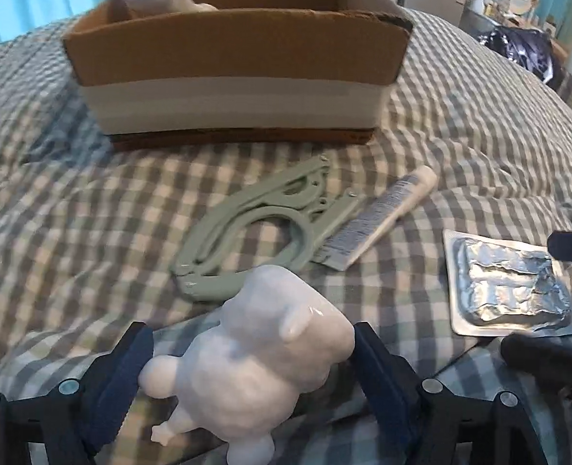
> Distance from camera to the toy lamb @ (261,367): does it exceed 0.038 m?
Yes
> Work out whether the surface at (267,6) or the box @ (236,56) is the more distant one. Reply in plain English.
Comparing how far the surface at (267,6) and the box @ (236,56) are from the camera, the farther is the surface at (267,6).
> What distance is the surface at (208,412) from the camera at? (in m) Reply in plain English.
The surface at (208,412) lies at roughly 0.075 m from the camera.
